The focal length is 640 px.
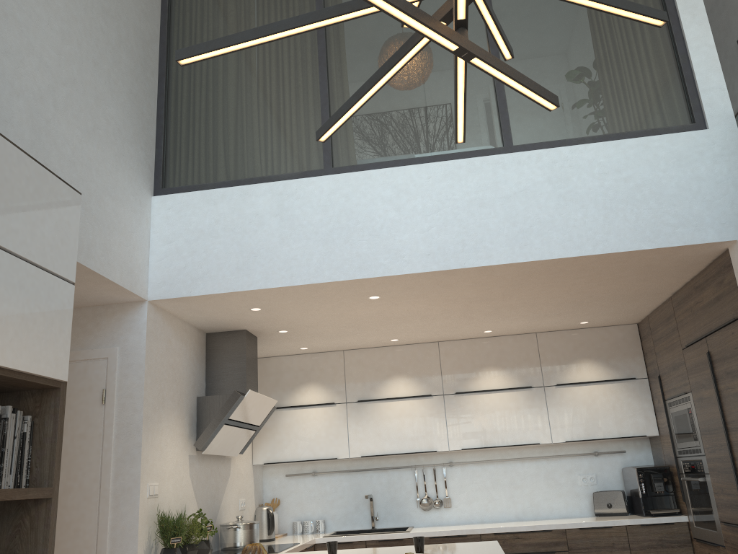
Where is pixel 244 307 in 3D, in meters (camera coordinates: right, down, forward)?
(-0.82, 0.20, 4.22)

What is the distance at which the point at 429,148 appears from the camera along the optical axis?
4.02 m

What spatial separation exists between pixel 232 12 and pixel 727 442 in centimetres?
434

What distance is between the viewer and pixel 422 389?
5610 millimetres

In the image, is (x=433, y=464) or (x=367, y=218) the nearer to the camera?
(x=367, y=218)

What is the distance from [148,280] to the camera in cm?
396

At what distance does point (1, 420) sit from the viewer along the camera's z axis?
2.24m

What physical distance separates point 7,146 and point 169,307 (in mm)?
1993

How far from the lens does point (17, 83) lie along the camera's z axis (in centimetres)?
287

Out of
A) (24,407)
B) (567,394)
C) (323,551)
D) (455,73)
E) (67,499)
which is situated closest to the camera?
(455,73)

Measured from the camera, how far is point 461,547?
3751 millimetres

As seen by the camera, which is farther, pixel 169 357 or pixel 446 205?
pixel 169 357

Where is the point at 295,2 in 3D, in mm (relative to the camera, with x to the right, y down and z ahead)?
(-514, -1929, 4495)

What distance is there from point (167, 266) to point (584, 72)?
2.89 m

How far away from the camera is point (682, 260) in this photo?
387 cm

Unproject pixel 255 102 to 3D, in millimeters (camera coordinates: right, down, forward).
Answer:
(-764, -1176, 4300)

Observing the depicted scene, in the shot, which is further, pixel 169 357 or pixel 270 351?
pixel 270 351

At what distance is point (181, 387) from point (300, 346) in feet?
4.62

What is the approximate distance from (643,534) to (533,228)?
2705 millimetres

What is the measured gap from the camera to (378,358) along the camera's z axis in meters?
5.74

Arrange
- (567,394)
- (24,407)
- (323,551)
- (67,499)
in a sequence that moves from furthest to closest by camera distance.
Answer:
(567,394)
(323,551)
(67,499)
(24,407)

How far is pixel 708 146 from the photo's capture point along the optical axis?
3.74 metres

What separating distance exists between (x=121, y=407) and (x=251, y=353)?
126 centimetres
